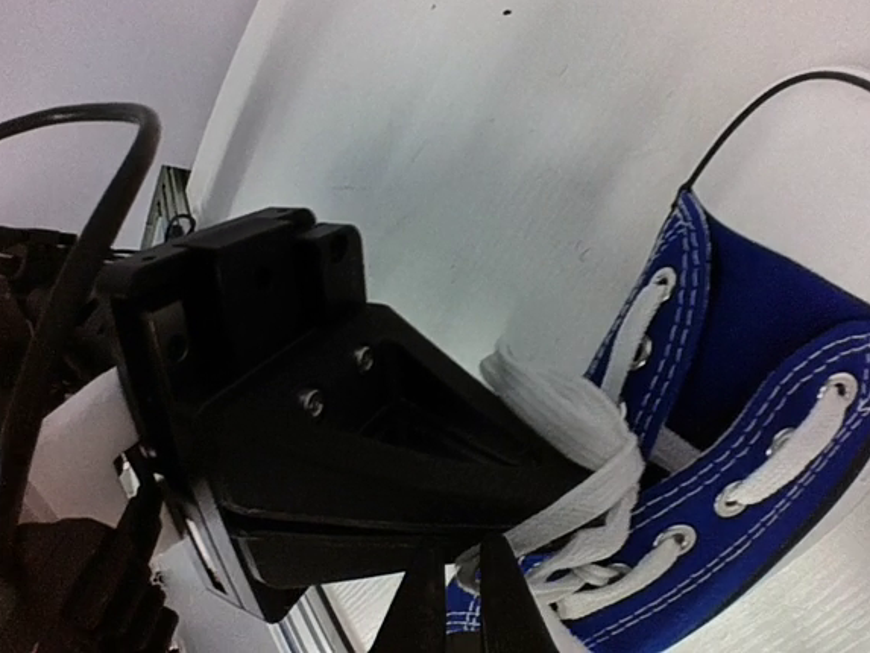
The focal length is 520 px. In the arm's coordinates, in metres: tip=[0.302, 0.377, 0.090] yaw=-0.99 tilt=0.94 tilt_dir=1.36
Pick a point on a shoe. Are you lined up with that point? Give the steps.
Shoe: at (764, 375)
Going straight down, the gripper lands at: (663, 471)
Gap right in the image ≈ 0.044 m
Gap up in the image ≈ 0.032 m
Image right, in the arm's axes = (cos(yaw), sin(yaw)) = (cos(-0.99), sin(-0.99)) = (0.549, -0.836)
Image up, in the arm's axes = (-sin(yaw), cos(yaw)) = (0.836, 0.549)
Move = gap right × image right + gap up × image up = 0.044 × (0.549, -0.836) + 0.032 × (0.836, 0.549) = (0.051, -0.019) m
Goal = tip + move = (0.302, 0.377) + (0.051, -0.019) = (0.353, 0.358) m
Distance to move = √(0.051² + (-0.019)²) = 0.054 m
Lined up (within 0.02 m)? 0.054 ≥ 0.02, so no
